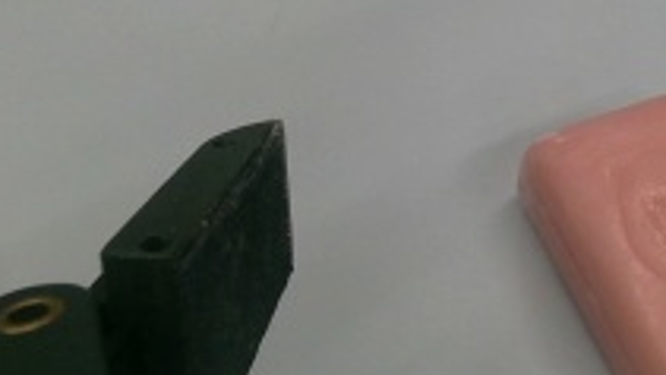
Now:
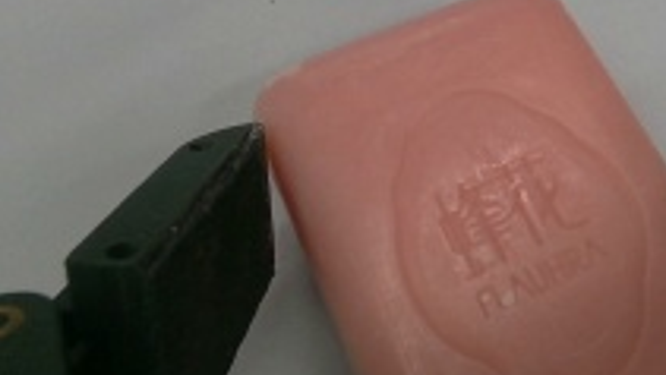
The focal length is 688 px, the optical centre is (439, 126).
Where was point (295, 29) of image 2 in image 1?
[517, 117]
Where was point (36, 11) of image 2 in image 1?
[358, 98]
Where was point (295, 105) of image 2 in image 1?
[557, 152]
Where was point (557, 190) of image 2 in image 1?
out of view
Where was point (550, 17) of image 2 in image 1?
out of view
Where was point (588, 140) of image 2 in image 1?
out of view
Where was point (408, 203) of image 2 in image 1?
[627, 204]
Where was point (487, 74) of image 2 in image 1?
[661, 141]
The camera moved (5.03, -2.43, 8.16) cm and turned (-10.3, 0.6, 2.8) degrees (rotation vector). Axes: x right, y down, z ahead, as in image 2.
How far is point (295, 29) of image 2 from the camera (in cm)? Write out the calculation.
Same point in image 1: (517, 117)
Lens distortion: small
With the camera's turn undone = (517, 117) rotated by (10.3, -0.6, -2.8) degrees = (508, -12)
Parallax in x = 508 - 295 = 213 px
Pixels from centre = 508 - 439 = 69 px
Depth = (focal length × move right - pixels from centre × move ahead) / parallax = (688 × 5.03 - 69 × 8.16) / 213 = (3460.64 - 563.04) / 213 = 2897.6 / 213 = 13.6 cm
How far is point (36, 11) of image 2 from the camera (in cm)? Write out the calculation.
Same point in image 1: (358, 98)
Lens distortion: small
With the camera's turn undone = (358, 98) rotated by (10.3, -0.6, -2.8) degrees = (344, -24)
Parallax in x = 344 - 36 = 308 px
Pixels from centre = 344 - 439 = -95 px
Depth = (focal length × move right - pixels from centre × move ahead) / parallax = (688 × 5.03 - (-95) × 8.16) / 308 = (3460.64 - (-775.2)) / 308 = 4235.84 / 308 = 13.8 cm
